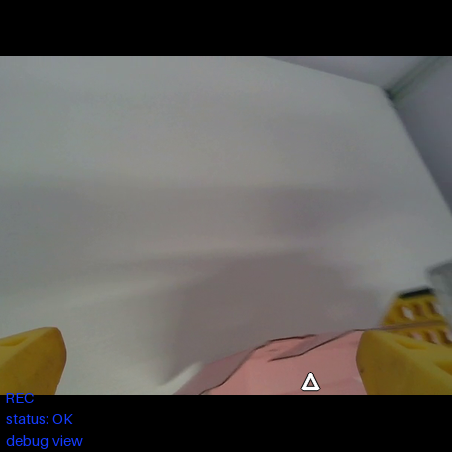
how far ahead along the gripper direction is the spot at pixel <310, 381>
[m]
0.142 m

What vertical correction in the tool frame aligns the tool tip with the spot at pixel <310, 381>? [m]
0.203 m down

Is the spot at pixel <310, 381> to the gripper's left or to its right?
Right

